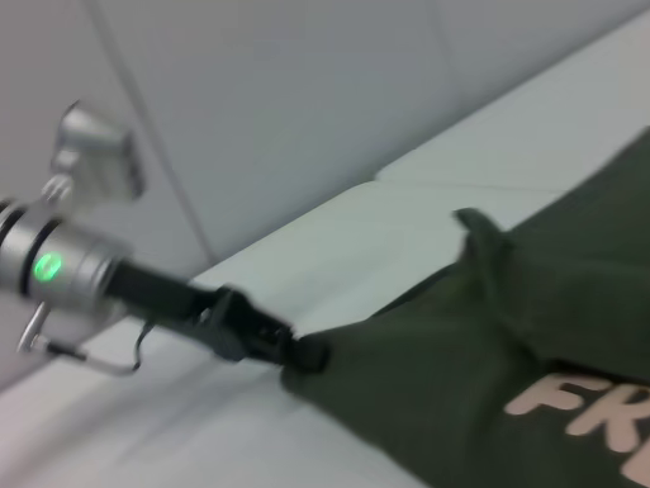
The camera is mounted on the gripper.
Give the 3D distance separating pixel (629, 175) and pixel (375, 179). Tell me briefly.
Looks like 0.399 metres.

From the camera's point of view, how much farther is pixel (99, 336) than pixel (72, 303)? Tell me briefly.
0.323 metres farther.

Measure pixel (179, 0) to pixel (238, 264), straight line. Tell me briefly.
Around 0.284 metres, point to point.

